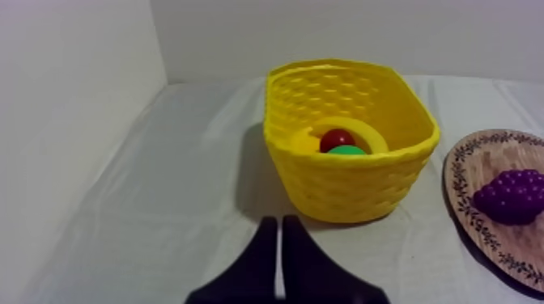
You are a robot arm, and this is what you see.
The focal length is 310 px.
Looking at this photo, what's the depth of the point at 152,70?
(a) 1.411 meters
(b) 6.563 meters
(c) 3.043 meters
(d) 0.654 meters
d
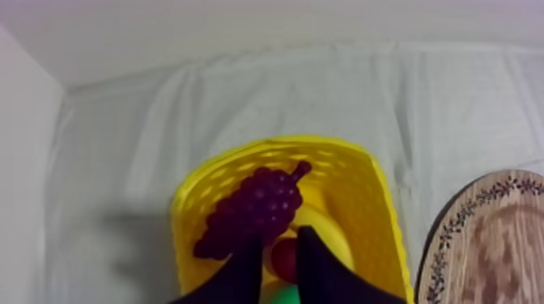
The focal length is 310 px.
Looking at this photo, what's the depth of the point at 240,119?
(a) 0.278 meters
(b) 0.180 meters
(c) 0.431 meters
c
